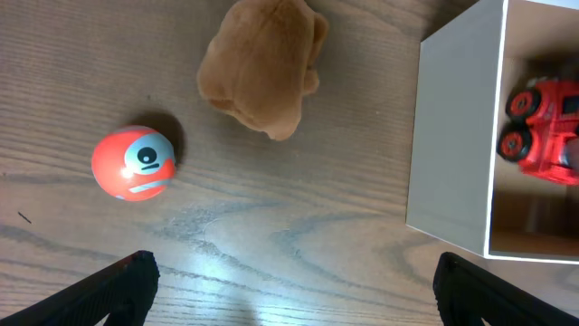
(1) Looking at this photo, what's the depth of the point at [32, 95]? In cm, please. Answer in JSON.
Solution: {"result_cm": 24.9}
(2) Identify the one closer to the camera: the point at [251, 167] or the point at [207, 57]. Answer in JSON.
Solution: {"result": "point at [207, 57]"}
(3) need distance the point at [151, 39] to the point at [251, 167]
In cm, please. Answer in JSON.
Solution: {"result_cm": 14.5}
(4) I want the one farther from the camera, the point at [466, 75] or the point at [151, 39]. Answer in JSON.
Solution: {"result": "point at [151, 39]"}
